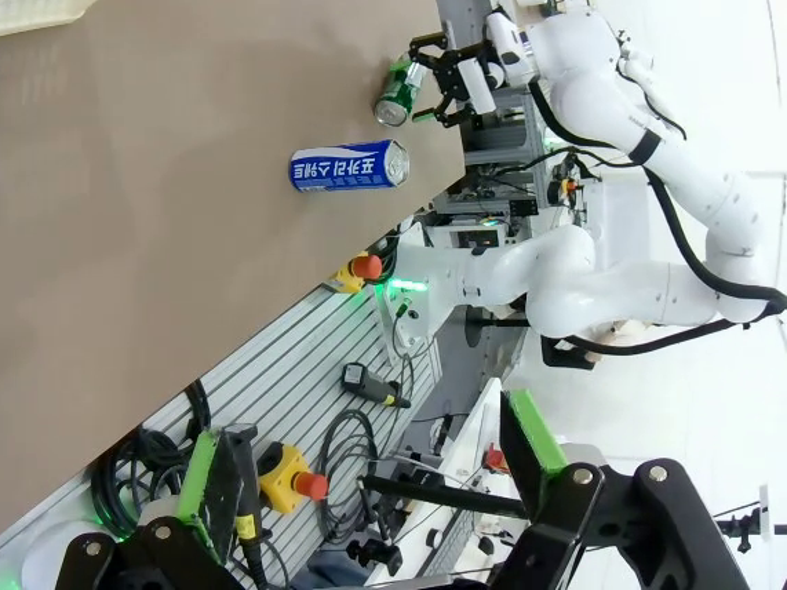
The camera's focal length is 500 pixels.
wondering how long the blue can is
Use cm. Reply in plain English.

14.1 cm, roughly.

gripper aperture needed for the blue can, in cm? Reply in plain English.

4.9 cm wide.

